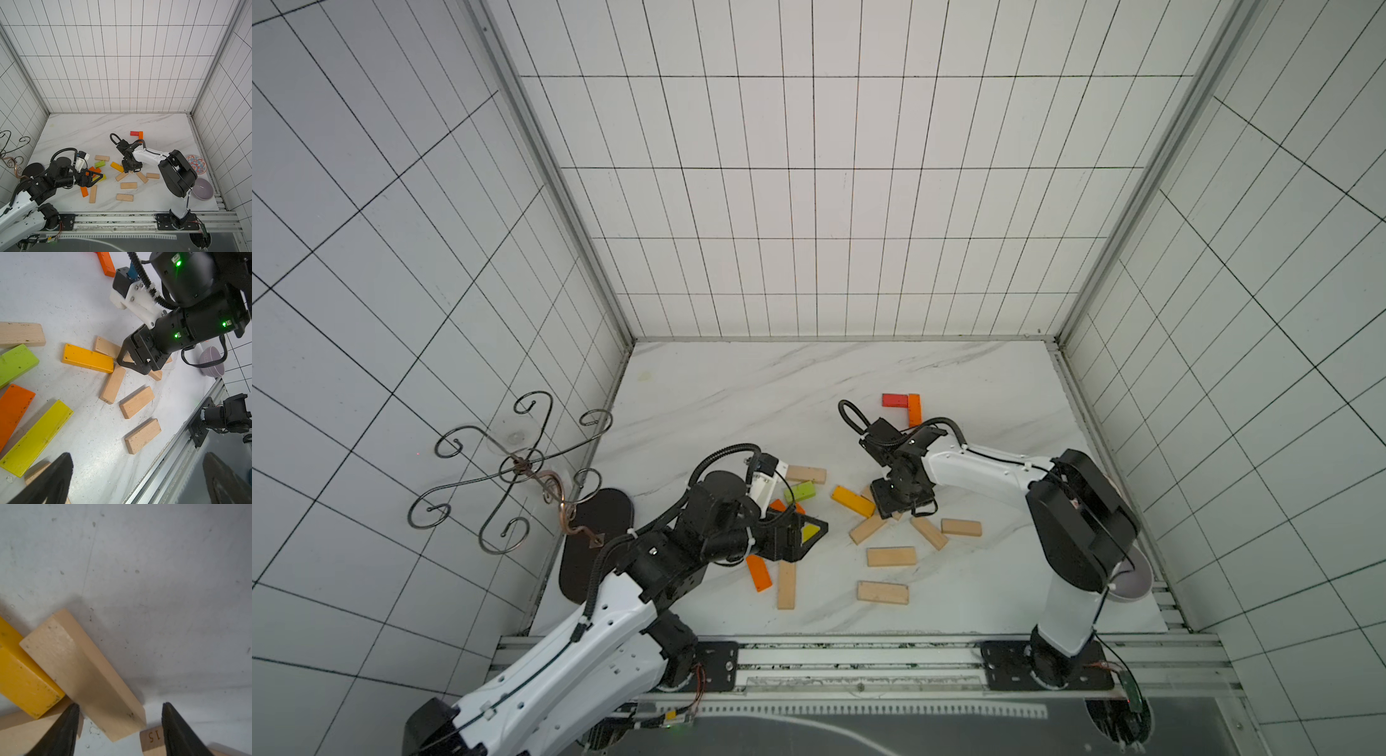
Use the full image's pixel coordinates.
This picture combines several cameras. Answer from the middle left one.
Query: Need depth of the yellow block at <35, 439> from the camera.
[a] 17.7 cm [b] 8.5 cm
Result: [a]
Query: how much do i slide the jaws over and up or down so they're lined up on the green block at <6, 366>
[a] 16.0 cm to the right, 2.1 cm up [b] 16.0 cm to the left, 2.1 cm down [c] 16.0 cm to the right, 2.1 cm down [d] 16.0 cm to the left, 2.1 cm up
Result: [d]
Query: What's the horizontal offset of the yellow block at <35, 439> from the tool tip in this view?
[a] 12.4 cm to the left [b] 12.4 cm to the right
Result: [a]
